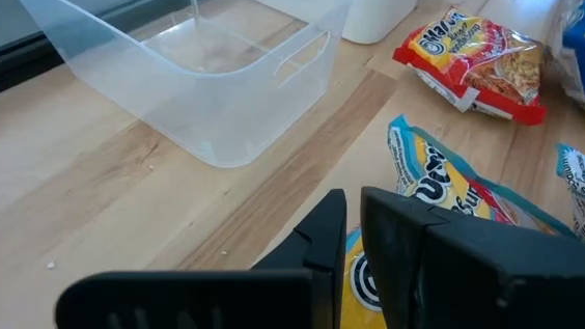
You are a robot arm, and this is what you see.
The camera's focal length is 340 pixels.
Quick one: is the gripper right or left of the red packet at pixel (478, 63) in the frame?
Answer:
Left
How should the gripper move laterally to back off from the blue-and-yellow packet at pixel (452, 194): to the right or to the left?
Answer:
Left
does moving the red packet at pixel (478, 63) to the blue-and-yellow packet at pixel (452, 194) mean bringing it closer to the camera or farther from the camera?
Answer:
Closer
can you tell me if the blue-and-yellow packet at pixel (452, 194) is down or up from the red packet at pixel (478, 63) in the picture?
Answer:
Down
